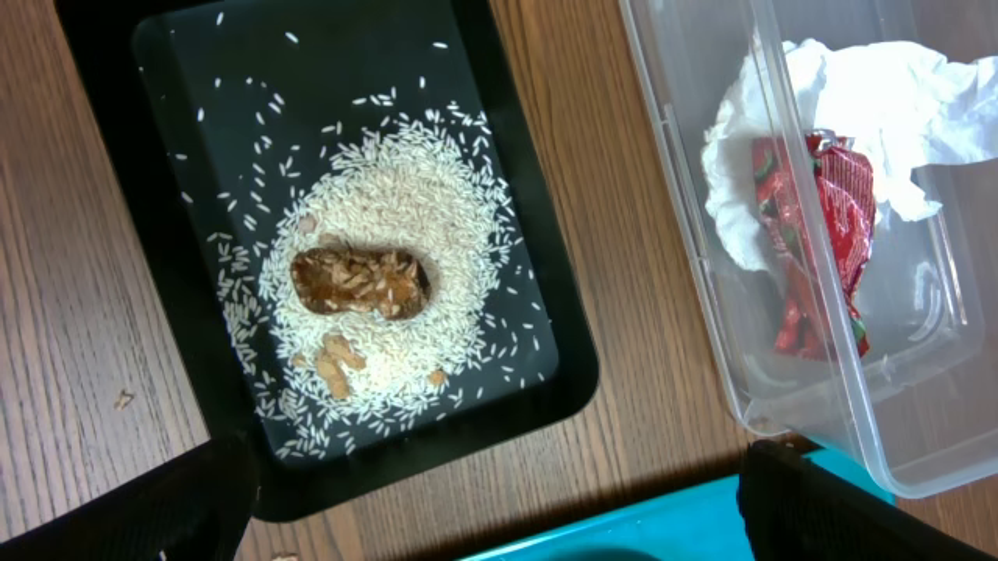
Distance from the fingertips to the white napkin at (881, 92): 33.5 centimetres.
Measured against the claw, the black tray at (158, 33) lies left.
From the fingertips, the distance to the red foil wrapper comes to 26.1 centimetres.
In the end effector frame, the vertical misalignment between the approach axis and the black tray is 7.4 centimetres up.
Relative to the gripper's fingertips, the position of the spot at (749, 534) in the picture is lower.
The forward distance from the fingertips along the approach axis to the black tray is 21.6 centimetres.
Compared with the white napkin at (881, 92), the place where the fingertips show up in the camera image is lower.
